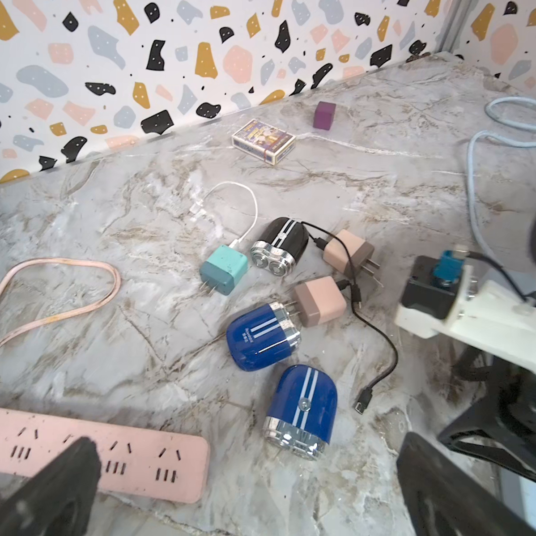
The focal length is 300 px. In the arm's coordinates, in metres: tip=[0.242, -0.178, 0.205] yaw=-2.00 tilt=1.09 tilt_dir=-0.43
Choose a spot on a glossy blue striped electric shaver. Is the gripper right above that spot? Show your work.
Glossy blue striped electric shaver: at (302, 405)
Where the gripper would land: (248, 487)
Gap right in the picture ≈ 0.047 m
Gap up in the picture ≈ 0.054 m
Picture right, in the arm's axes = (cos(yaw), sin(yaw)) = (cos(-2.00), sin(-2.00)) = (-0.416, -0.909)
Picture up, in the arm's axes = (-sin(yaw), cos(yaw)) = (0.909, -0.416)
Move = gap right · picture right + gap up · picture up = 0.047 · (-0.416, -0.909) + 0.054 · (0.909, -0.416) = (0.030, -0.065) m
Goal = tip + move = (0.242, -0.178) + (0.030, -0.065) = (0.272, -0.243) m
Distance to move = √(0.030² + (-0.065)²) = 0.072 m
Lined up (within 0.02 m)? 0.072 ≥ 0.02, so no
